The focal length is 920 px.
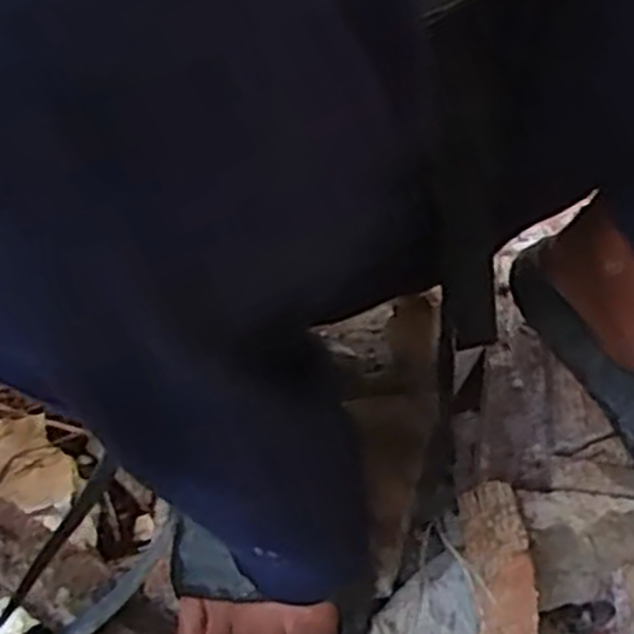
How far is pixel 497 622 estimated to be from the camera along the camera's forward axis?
476mm

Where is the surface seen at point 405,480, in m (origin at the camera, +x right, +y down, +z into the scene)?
(0.056, 0.104, 0.570)

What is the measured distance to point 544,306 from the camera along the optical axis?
595 millimetres

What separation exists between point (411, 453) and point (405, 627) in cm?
11.3

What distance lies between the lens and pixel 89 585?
551 millimetres

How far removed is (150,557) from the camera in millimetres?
559

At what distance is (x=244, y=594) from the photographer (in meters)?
0.496

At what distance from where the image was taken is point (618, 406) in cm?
54.9

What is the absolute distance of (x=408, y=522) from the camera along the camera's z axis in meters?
0.566

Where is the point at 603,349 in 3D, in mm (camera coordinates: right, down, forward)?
(175, 20, 553)

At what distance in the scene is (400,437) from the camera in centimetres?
57.8

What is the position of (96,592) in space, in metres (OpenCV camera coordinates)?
(-0.132, 0.167, 0.550)

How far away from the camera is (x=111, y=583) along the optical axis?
1.831ft
